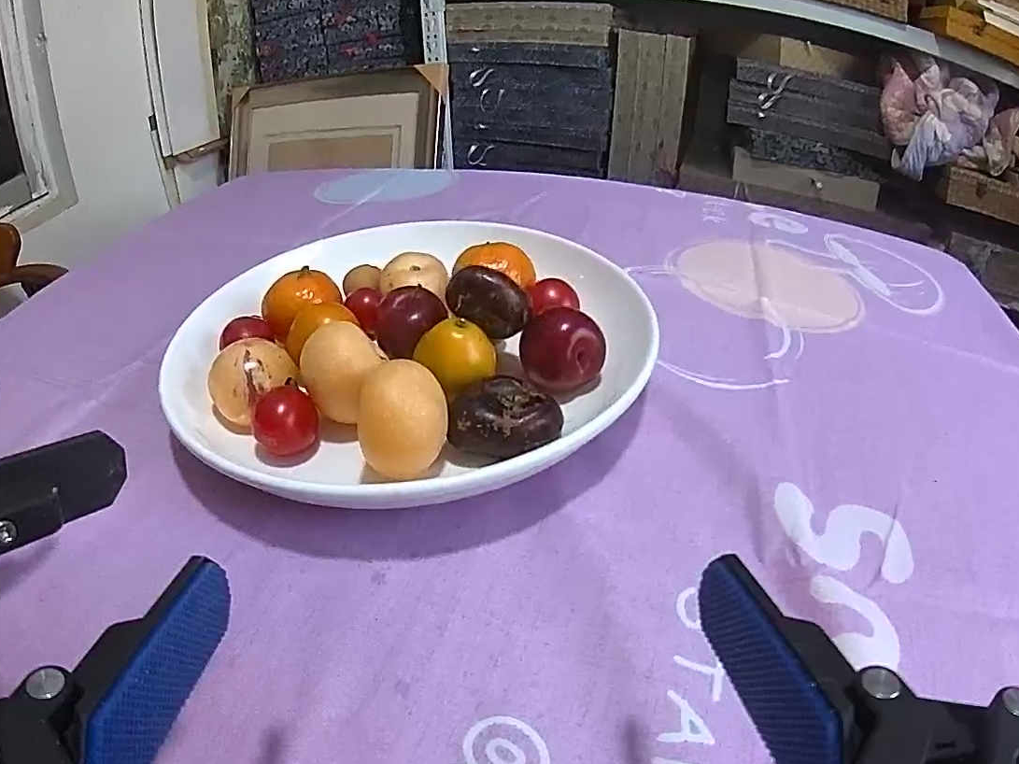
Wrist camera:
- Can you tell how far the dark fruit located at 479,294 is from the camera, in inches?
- It's about 10.2 inches away.
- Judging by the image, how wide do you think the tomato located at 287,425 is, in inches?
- I'd say 1.2 inches.
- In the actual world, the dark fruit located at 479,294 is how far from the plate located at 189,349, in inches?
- Straight line: 6.5 inches.
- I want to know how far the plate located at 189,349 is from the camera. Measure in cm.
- The camera is 29.3 centimeters from the plate located at 189,349.
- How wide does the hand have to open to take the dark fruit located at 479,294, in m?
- Best guess: 0.026 meters.
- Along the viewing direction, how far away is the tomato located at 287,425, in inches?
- Depth: 9.3 inches.
